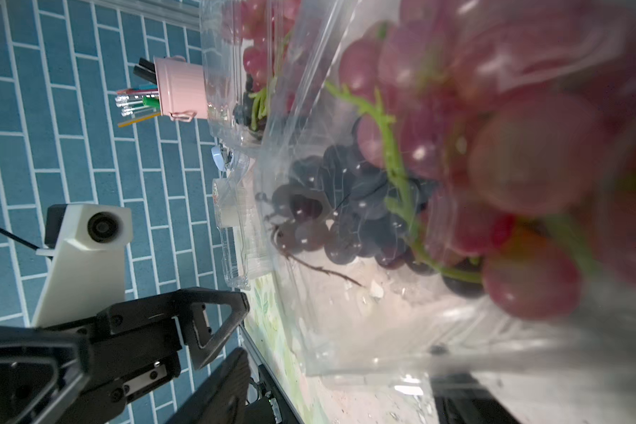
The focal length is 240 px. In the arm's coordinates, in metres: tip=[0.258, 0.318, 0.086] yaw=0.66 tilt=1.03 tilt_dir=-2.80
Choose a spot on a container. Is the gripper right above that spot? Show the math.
Container: at (247, 26)
Spot straight below the gripper: (442, 301)
Error right in the image ~ -0.132 m
Error up in the image ~ 0.162 m
Image right, in the arm's axes = (cos(yaw), sin(yaw)) = (cos(0.66), sin(0.66)) = (0.790, 0.613)
Image up, in the arm's axes = (-sin(yaw), cos(yaw)) = (-0.613, 0.790)
Move = error right * image right + error up * image up = -0.132 * (0.790, 0.613) + 0.162 * (-0.613, 0.790) = (-0.204, 0.047) m
Goal = tip + move = (0.258, 0.318) + (-0.204, 0.047) = (0.054, 0.365) m
Length of the move = sqrt((-0.204)**2 + 0.047**2) = 0.209 m
Lined up (within 0.02 m)? 0.209 >= 0.02, so no
